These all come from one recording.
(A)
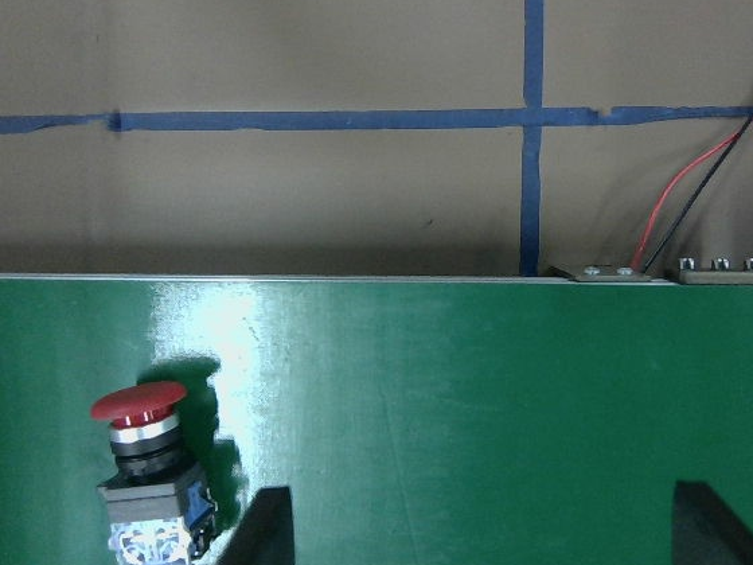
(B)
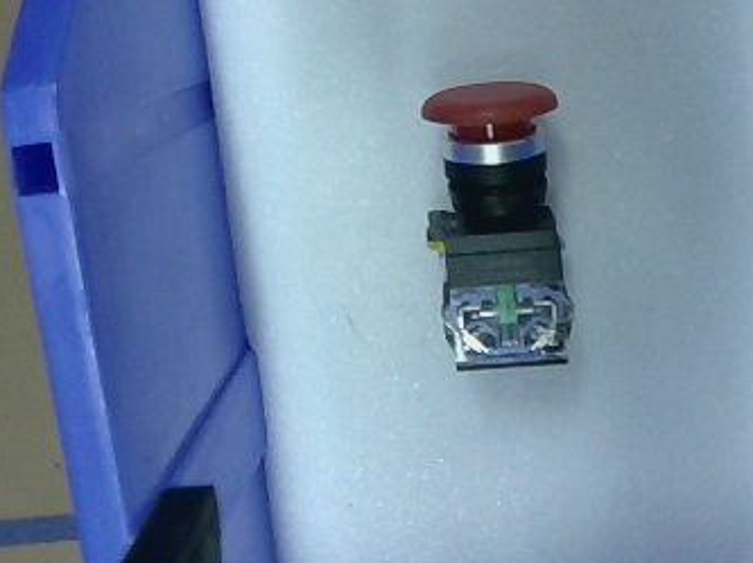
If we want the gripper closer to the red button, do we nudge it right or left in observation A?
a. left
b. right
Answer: a
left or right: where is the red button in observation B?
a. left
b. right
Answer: b
